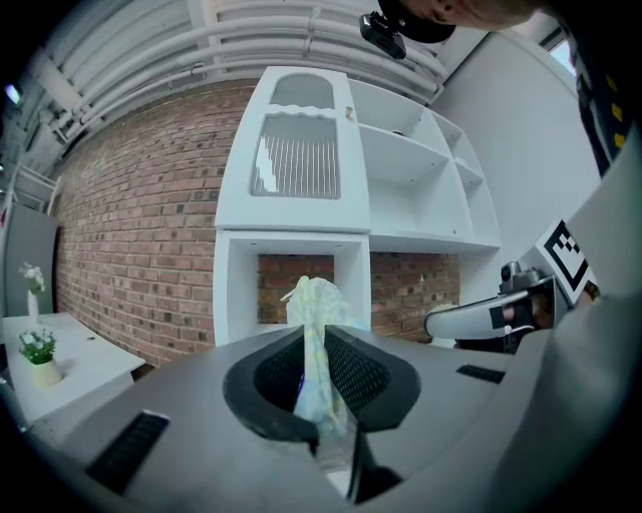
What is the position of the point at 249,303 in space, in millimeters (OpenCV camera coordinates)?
(-194, 133, 378)

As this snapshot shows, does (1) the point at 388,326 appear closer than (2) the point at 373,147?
No

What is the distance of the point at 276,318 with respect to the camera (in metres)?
0.54

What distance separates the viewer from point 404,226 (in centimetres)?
60.9

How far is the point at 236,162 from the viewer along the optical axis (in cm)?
26.1

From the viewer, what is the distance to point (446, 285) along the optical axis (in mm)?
723

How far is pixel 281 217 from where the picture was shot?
263 millimetres

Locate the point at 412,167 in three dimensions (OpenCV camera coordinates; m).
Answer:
(0.363, -0.343, 0.498)

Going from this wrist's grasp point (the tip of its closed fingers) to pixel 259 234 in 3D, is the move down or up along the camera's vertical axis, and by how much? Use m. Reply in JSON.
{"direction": "up", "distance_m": 0.089}

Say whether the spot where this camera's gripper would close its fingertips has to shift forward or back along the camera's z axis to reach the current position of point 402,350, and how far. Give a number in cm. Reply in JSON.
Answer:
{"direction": "back", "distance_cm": 5.1}

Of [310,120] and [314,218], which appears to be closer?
[314,218]

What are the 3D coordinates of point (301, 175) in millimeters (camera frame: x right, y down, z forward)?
(-40, -161, 288)

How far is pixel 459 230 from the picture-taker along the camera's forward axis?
1.354 feet

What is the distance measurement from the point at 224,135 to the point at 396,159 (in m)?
0.83

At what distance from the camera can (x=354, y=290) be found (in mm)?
332

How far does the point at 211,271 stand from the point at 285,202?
0.47 m

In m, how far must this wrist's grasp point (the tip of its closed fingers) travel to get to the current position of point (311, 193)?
0.25

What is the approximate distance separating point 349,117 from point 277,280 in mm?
579

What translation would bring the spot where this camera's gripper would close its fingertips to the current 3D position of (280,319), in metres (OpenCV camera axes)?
(-0.164, 0.197, 0.436)

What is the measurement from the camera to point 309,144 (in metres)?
0.30

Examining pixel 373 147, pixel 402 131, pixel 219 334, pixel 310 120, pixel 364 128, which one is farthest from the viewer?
pixel 402 131

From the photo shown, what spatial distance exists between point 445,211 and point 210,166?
1.02 metres

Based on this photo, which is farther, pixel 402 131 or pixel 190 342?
pixel 402 131

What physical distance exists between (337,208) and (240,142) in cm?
26.5

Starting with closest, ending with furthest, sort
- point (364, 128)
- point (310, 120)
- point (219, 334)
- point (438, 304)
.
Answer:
point (219, 334) → point (310, 120) → point (364, 128) → point (438, 304)

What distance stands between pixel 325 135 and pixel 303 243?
0.887 feet

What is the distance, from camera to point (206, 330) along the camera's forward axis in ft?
1.58
